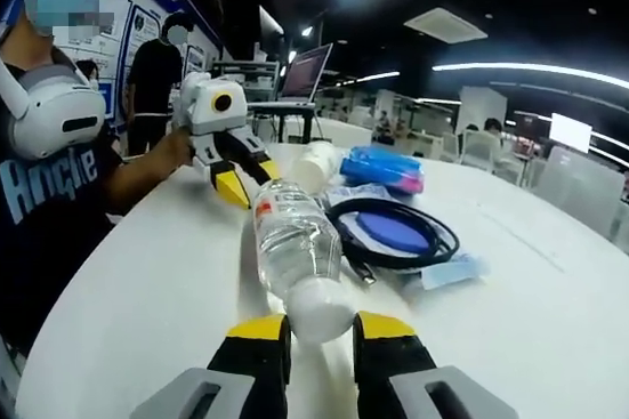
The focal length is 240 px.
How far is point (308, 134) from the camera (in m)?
1.029
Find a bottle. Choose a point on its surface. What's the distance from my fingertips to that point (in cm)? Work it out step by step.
Where the fingertips would meet: at (338, 306), depth ≈ 12.8 cm
Bottle: at (297, 240), depth ≈ 13.3 cm
Forward = object depth - fingertip depth = 13.3 - 12.8 = 0.5 cm
Right of the fingertips ≈ -2.3 cm
Down from the fingertips ≈ -3.7 cm
Total distance = √(forward² + right² + down²) = √(0.5² + (-2.3)² + (-3.7)²) = 4.4 cm
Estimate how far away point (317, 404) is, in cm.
9.1
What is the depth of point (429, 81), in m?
4.398
